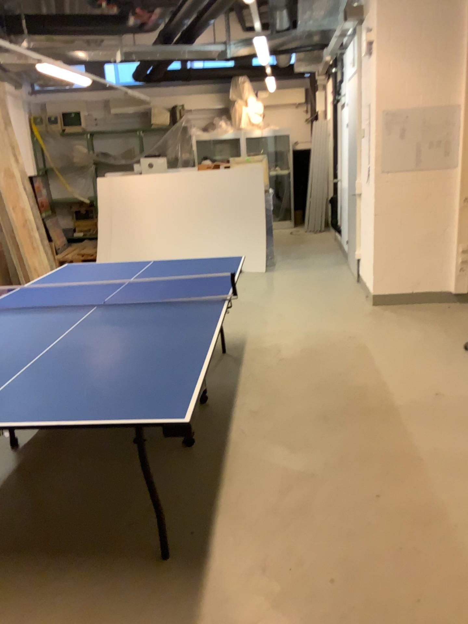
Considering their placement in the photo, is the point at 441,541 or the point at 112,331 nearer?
the point at 441,541

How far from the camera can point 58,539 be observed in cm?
221

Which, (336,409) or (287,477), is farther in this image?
(336,409)

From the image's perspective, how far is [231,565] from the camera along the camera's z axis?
2.00 meters

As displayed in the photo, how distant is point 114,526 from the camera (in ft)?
7.42

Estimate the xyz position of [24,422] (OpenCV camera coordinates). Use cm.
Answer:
(-67, 37, 165)

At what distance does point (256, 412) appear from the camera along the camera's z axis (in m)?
3.17

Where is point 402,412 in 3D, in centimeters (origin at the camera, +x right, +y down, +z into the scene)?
(100, 63, 304)

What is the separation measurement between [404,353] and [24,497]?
274 cm

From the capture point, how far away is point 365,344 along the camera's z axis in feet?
13.5

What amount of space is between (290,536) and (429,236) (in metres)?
3.64

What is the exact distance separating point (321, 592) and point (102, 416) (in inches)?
40.0

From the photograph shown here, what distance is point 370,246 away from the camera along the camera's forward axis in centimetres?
494

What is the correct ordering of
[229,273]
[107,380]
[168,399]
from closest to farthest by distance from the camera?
[168,399], [107,380], [229,273]

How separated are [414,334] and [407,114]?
1.99 meters

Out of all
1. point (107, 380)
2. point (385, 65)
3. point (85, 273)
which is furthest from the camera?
point (385, 65)

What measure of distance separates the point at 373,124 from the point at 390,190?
24.6 inches

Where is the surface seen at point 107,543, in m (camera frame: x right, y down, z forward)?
(-0.53, 1.00, 2.16)

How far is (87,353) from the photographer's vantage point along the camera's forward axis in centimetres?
220

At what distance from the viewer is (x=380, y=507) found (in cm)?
227

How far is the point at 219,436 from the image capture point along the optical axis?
2.92m

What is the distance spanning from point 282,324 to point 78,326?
2.44 m

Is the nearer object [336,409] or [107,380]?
[107,380]
